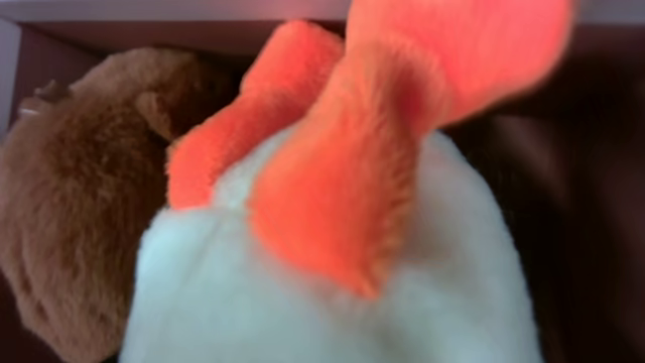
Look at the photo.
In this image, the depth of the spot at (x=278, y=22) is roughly 3 inches.
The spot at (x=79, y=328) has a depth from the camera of 3 inches.
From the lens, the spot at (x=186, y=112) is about 4 inches away.
